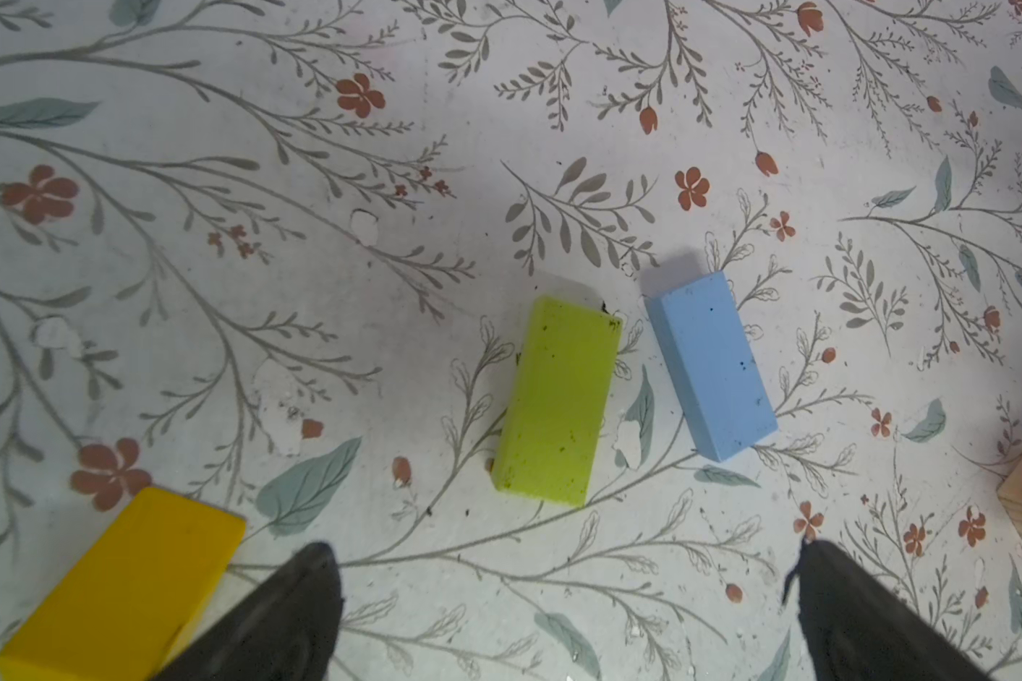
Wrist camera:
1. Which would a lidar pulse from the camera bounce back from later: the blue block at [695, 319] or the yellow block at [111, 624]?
the blue block
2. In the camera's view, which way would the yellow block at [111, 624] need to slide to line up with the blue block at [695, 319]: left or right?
right
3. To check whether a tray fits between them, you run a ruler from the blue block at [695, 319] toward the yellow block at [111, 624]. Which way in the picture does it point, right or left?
left
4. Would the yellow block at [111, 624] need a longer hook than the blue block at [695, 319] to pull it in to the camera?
no
